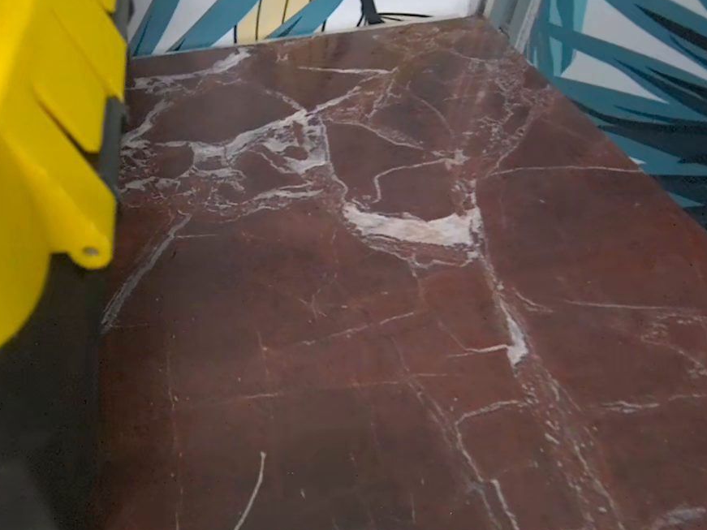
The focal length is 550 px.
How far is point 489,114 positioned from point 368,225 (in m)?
0.123

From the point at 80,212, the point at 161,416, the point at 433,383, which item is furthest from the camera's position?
the point at 433,383

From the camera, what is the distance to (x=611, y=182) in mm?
339

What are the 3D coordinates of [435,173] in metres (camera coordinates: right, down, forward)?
(0.039, -0.047, 0.326)

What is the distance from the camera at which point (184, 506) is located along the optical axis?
18.5cm

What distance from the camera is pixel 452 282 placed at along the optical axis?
276mm

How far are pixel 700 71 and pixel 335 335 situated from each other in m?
0.260

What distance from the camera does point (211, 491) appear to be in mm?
190

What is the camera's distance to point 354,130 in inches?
13.59

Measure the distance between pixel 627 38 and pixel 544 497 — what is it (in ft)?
0.993

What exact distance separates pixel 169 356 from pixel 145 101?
0.629 feet

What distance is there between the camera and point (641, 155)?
417 mm

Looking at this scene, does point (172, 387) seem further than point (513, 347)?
No

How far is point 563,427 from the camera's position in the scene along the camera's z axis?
23.6 cm

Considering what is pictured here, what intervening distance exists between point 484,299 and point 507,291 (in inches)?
0.47

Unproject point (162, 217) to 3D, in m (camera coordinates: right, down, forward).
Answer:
(-0.099, -0.023, 0.273)

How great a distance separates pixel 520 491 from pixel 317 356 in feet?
0.264

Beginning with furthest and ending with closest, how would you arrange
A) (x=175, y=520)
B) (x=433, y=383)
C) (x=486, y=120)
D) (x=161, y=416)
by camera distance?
(x=486, y=120) → (x=433, y=383) → (x=161, y=416) → (x=175, y=520)

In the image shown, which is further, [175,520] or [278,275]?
[278,275]

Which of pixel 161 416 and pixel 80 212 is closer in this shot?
pixel 80 212

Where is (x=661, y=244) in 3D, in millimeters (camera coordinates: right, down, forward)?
(133, -9, 311)

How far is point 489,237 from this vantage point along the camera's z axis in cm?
29.9

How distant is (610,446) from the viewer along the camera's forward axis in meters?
0.235
